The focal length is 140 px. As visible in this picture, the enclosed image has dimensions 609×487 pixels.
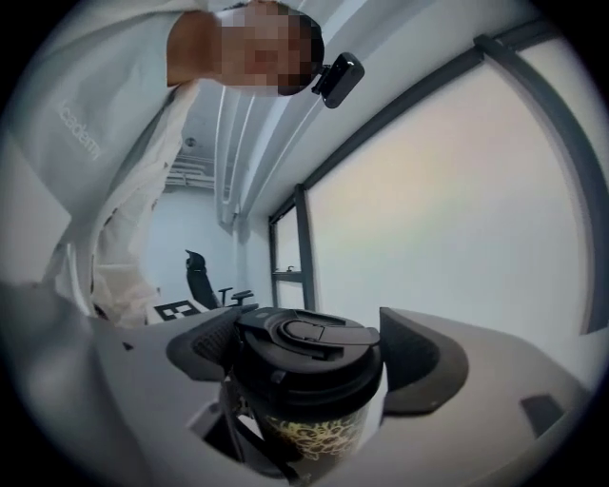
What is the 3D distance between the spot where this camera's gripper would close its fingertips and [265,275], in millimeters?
2110

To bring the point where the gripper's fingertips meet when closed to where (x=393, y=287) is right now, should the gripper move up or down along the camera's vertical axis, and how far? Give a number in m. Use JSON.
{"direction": "down", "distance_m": 0.203}

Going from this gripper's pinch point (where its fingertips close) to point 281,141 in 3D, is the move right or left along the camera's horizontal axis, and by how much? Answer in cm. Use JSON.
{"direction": "left", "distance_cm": 20.9}

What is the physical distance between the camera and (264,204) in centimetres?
181.3

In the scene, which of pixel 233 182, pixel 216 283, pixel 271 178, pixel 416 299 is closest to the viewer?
pixel 416 299

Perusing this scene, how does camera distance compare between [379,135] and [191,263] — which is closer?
[379,135]

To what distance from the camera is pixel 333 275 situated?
42.07 inches

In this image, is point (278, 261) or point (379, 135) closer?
point (379, 135)

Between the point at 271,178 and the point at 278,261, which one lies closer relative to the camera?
the point at 271,178

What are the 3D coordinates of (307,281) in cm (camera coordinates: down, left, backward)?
(36.5, -2.0, -121.7)

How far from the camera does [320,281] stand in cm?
120.8

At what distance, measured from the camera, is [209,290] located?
113.7cm

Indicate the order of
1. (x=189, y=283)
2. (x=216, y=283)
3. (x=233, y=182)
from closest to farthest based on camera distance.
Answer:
1. (x=189, y=283)
2. (x=233, y=182)
3. (x=216, y=283)

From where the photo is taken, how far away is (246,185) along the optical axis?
1718mm

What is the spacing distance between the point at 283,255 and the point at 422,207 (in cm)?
160.3

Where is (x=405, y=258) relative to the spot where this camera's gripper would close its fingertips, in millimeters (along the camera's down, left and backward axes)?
(41, -504, -515)

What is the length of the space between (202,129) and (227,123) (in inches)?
56.38

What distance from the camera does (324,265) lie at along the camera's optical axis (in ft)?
3.853

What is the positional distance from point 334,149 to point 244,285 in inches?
95.31

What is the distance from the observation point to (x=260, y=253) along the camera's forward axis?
2110 mm

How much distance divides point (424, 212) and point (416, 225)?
0.075 metres

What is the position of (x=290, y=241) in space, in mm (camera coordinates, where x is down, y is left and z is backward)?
(21, 176, -1678)

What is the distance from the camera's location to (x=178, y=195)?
2.282 meters

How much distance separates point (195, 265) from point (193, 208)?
6.629ft

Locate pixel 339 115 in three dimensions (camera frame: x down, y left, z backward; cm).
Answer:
(-75.1, -20.4, -69.5)

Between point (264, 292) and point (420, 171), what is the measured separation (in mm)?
2188

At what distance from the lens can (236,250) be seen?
244.1 cm
